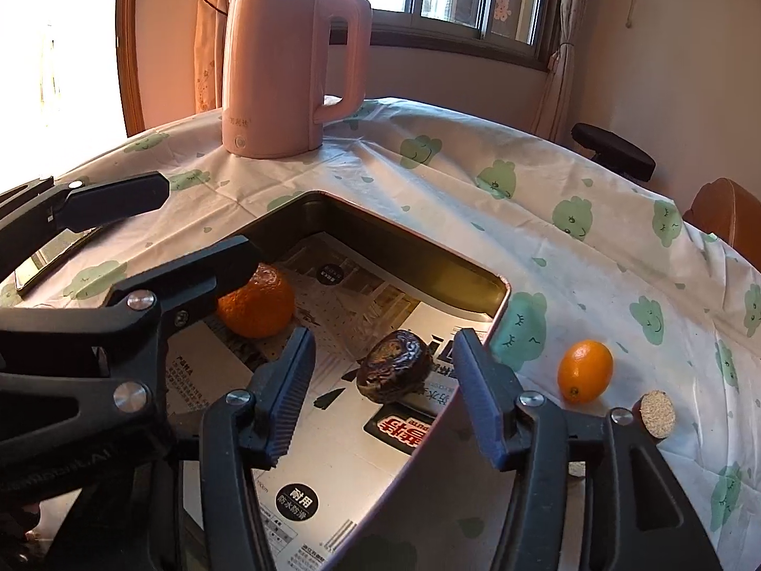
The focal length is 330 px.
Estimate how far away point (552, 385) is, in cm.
16.5
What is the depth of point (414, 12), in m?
1.127
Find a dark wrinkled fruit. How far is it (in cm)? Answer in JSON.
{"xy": [394, 369], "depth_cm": 14.3}
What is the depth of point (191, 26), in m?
0.658
